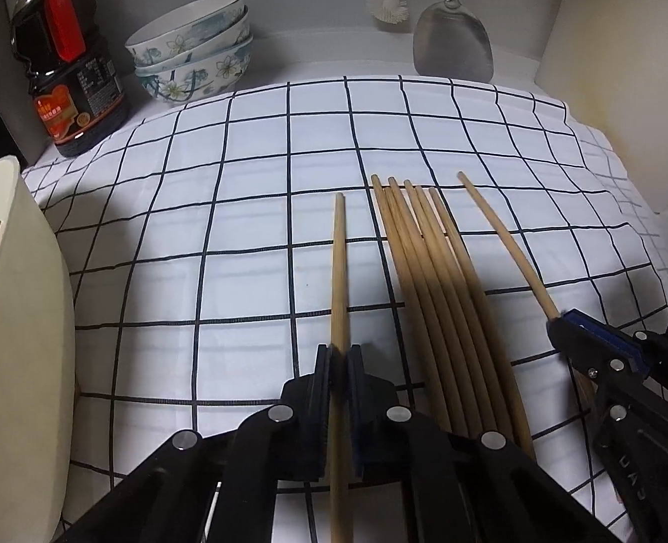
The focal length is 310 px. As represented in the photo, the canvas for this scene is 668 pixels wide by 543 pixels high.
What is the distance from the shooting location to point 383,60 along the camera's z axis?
30.4cm

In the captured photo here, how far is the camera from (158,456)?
0.057 metres

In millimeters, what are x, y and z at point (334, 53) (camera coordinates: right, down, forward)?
(-1, -256, 294)

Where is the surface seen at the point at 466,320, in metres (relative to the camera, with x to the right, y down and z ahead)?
(0.063, 0.023, 0.135)

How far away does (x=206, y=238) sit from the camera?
16.1 centimetres

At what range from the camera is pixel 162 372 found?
12.2 centimetres

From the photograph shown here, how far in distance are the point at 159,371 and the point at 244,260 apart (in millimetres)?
71

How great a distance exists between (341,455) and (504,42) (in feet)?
1.598

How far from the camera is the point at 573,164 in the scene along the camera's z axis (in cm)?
21.3

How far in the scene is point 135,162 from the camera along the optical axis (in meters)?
0.194

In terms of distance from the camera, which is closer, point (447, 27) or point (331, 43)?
point (447, 27)

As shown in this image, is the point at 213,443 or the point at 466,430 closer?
the point at 213,443

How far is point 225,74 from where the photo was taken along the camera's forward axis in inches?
8.46

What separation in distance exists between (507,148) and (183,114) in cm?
27.2

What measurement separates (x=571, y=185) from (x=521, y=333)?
16.0cm

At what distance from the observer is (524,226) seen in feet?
0.550

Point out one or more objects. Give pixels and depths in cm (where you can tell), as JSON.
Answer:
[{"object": "white checked cloth", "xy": [239, 223], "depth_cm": 16.6}, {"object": "single chopstick", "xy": [338, 263], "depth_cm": 15.1}, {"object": "metal spatula", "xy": [453, 43], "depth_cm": 21.5}, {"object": "cream holder", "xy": [4, 343]}, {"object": "cream wall panel", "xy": [638, 68]}, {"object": "dark sauce bottle", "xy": [66, 68]}]

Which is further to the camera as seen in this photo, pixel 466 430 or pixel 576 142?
pixel 576 142
